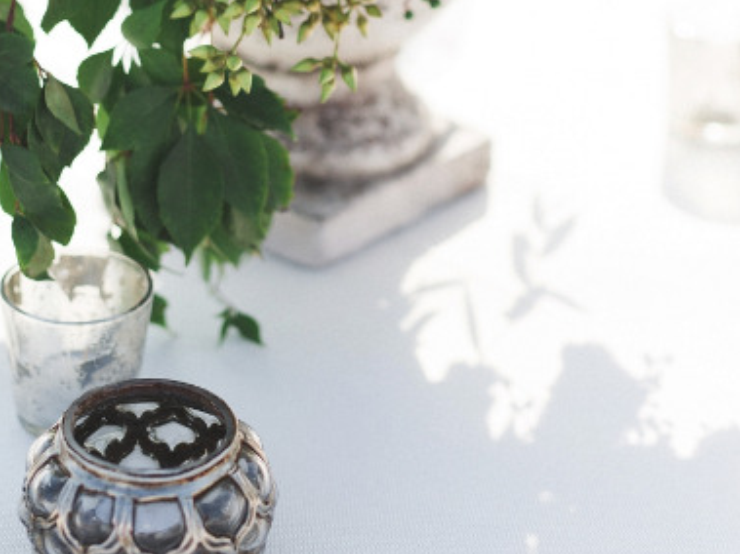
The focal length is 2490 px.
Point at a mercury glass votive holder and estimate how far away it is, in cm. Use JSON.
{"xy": [73, 330], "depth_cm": 96.9}
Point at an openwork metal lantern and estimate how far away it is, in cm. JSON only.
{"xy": [147, 498], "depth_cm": 87.7}
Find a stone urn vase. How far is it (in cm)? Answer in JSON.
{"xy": [370, 119], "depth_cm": 115.6}
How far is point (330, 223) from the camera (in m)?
1.109
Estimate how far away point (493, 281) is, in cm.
110.8
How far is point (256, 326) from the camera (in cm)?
104.0
